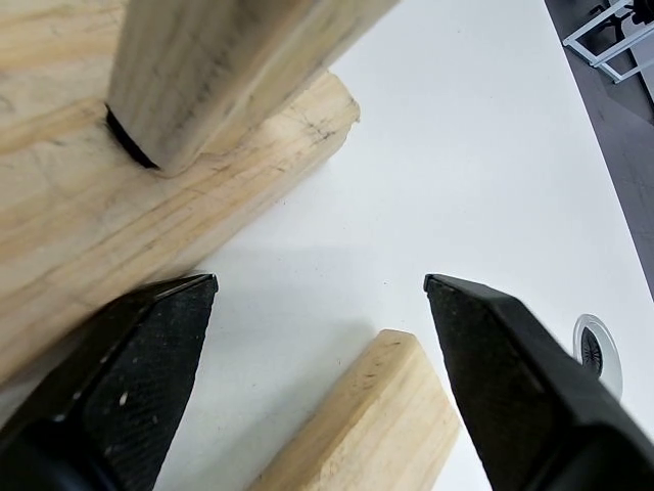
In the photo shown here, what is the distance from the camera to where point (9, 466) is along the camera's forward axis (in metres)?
0.117
